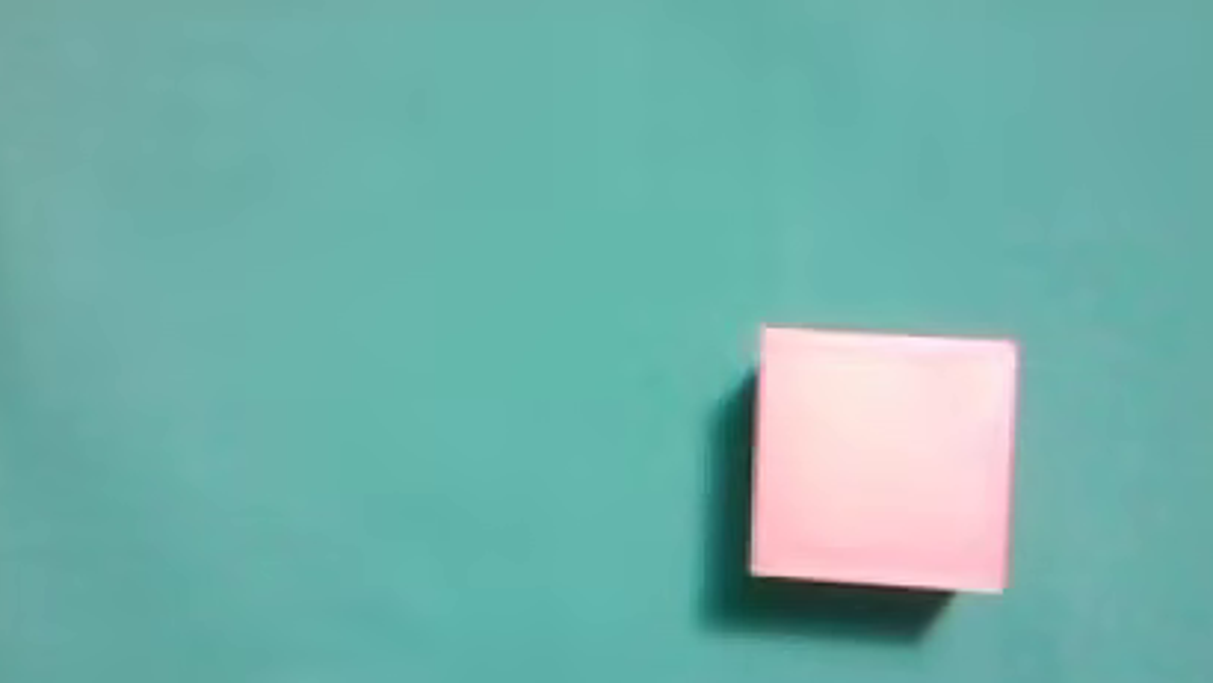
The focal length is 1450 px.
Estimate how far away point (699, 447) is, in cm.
20.3
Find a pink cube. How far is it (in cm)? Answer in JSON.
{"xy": [883, 430], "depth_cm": 17.1}
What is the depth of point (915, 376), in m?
0.170
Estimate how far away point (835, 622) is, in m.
0.202
